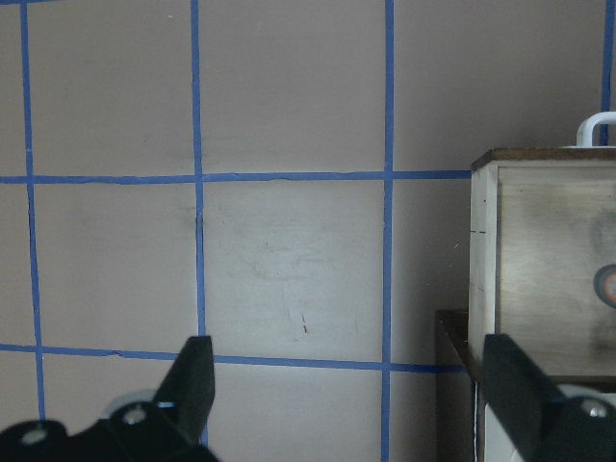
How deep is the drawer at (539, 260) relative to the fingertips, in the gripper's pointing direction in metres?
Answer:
0.249 m along the approach axis.
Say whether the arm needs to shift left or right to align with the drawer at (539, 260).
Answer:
right
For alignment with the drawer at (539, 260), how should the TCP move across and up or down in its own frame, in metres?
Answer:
Shift 0.185 m right and 0.040 m down.
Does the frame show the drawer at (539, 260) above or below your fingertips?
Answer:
The drawer at (539, 260) appears above the fingertips in the frame.
